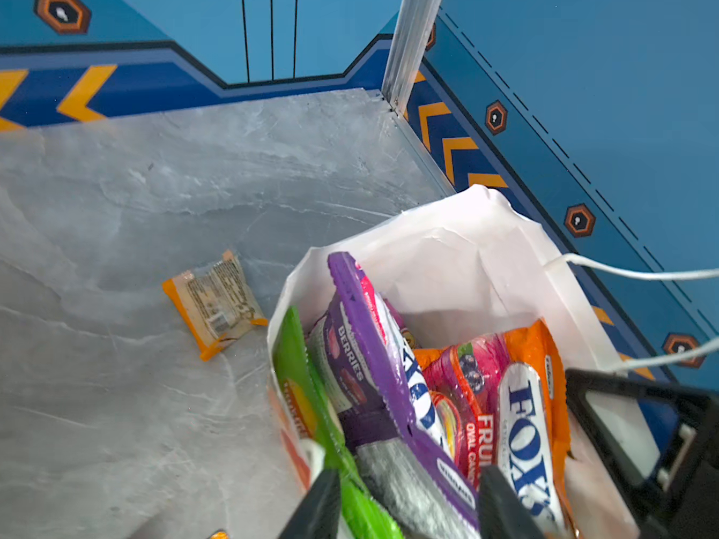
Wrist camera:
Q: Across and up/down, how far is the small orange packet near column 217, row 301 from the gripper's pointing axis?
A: left: 20.1 cm / down: 10.0 cm
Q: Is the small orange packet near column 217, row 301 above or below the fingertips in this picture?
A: above
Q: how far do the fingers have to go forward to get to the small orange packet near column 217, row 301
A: 27.5 cm
